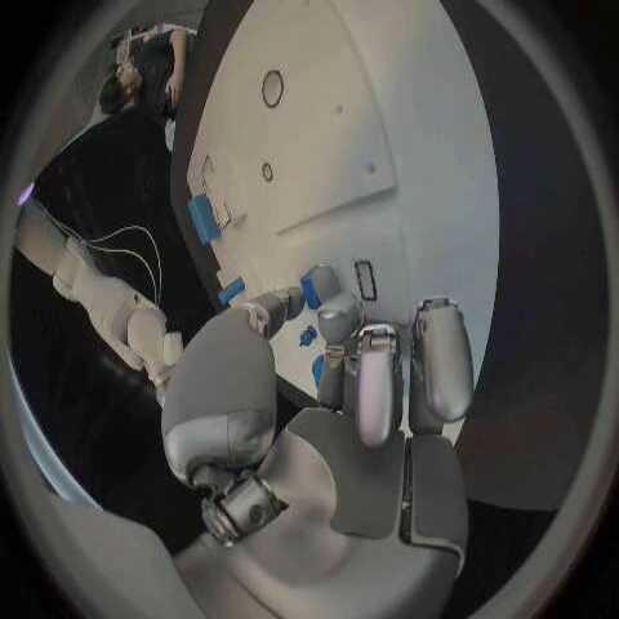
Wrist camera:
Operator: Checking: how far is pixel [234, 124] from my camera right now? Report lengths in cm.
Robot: Roughly 11.5 cm.
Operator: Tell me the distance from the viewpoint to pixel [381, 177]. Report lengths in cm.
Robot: Somewhere near 7.2 cm.
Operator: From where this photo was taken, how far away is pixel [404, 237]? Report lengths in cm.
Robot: It's 8.5 cm away.
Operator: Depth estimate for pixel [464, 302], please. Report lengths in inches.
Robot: 2.9 in.
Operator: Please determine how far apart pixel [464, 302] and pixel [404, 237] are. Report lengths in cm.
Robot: 4.5 cm or so.
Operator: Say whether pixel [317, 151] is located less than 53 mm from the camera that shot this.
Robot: no
